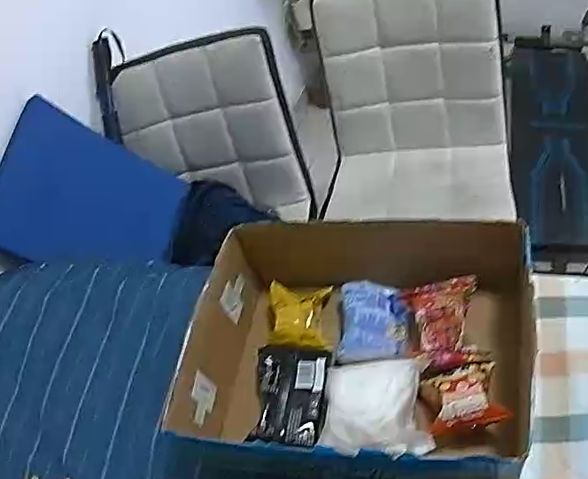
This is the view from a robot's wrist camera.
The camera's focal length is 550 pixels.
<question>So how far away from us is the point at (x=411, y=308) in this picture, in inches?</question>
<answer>23.2 inches</answer>
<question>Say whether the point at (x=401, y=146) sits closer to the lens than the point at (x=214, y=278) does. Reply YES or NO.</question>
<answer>NO</answer>
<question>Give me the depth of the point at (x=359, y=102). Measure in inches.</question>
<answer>47.4 inches</answer>
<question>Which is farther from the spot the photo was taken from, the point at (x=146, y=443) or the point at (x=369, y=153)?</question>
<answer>The point at (x=369, y=153)</answer>
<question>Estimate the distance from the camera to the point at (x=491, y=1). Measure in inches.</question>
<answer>38.2 inches</answer>
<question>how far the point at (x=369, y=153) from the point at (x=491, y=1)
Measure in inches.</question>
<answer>18.2 inches</answer>
